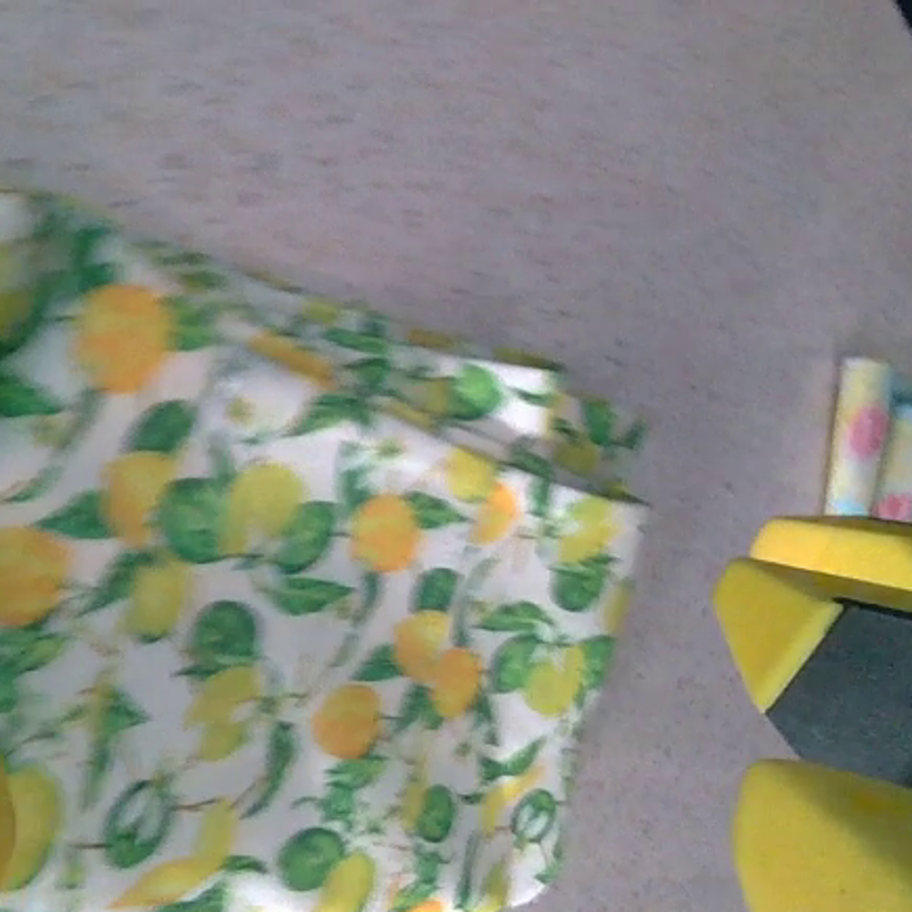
The skirt at (231, 609) lies to the gripper's left.
The skirt at (231, 609) lies ahead of the gripper tips, along the gripper axis, by 10 cm.
